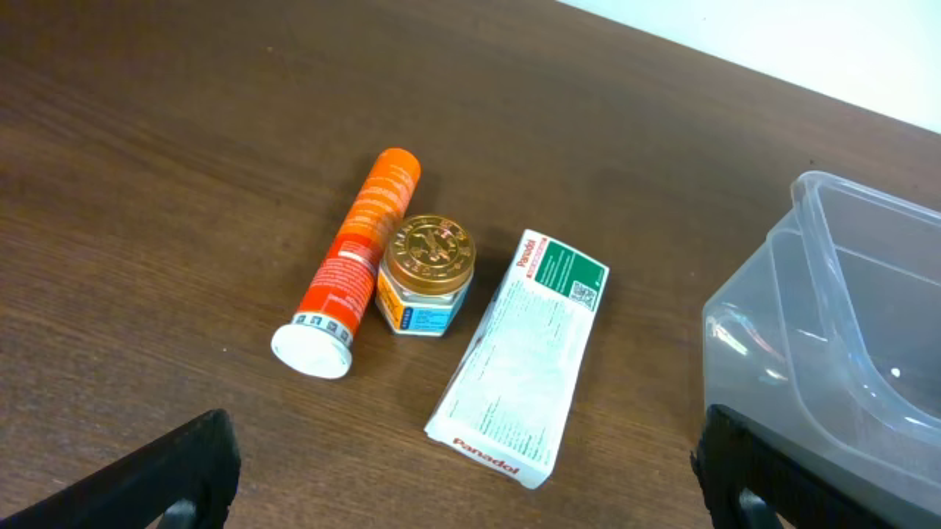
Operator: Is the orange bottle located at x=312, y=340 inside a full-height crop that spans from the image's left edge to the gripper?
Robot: yes
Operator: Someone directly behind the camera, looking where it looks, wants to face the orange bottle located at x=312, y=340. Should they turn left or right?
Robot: left
